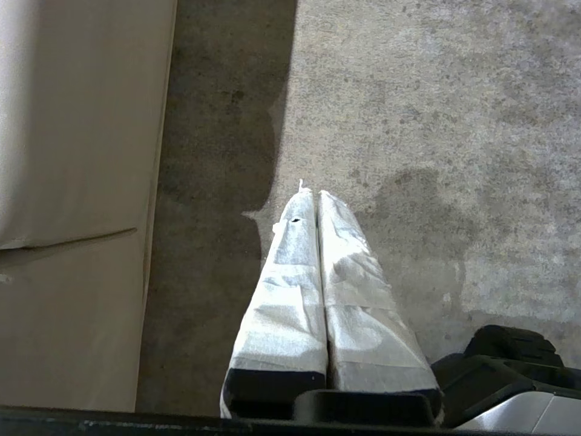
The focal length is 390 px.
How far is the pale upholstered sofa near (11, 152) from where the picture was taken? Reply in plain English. The pale upholstered sofa near (11, 152) sits about 16.2 centimeters away.
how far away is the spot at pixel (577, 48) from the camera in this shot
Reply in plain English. That's 58.2 centimeters.
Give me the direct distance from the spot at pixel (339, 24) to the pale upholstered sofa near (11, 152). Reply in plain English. About 51.0 centimeters, straight-line.
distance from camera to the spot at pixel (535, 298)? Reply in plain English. 59.7 centimeters, roughly.
